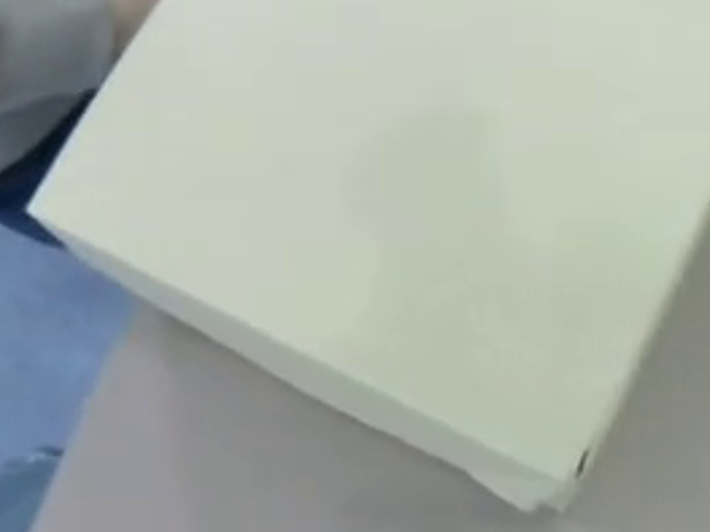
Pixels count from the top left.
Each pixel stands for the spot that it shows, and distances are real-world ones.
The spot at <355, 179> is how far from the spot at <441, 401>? 8.1 cm.
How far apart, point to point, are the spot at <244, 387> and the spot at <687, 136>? 23.0 cm.
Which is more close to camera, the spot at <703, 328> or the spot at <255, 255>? The spot at <255, 255>.
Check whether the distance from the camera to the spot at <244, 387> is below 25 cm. No.
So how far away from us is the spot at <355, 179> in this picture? 33.1 cm.
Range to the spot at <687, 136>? 31.9 cm.
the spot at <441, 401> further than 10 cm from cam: Yes.
